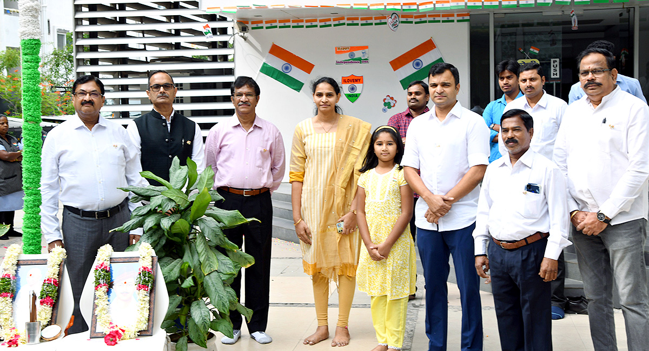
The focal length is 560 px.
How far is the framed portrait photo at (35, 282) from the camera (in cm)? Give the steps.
Opposite edges: (22, 259), (22, 330)
Physical span ≈ 36.5 cm
Apparent span = 330 − 259 = 71 px
Distance from the camera = focal length × physical span ÷ apparent span = 560 × 36.5 ÷ 71 = 287.9 cm
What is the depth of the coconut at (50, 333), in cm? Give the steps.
Opposite edges: (41, 336), (62, 329)
Physical span ≈ 10.9 cm
Apparent span = √((62 − 41)² + (336 − 329)²) = 22 px
Distance from the camera = focal length × physical span ÷ apparent span = 560 × 10.9 ÷ 22 = 277.5 cm
